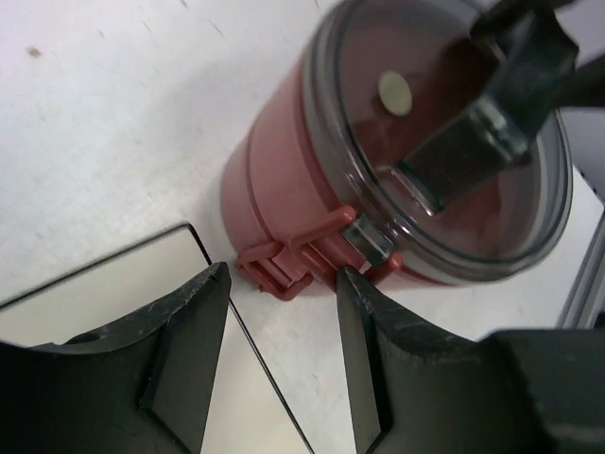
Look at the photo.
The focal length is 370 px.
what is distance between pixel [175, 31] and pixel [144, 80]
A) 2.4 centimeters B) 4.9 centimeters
B
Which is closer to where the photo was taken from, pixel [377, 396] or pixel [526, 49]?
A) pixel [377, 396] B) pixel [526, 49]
A
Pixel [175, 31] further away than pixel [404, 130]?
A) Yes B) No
A
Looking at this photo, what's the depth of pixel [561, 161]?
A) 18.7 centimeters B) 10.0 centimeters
A
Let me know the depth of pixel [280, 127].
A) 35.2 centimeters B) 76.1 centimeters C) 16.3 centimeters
C
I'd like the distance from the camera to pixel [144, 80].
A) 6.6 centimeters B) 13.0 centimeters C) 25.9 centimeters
C
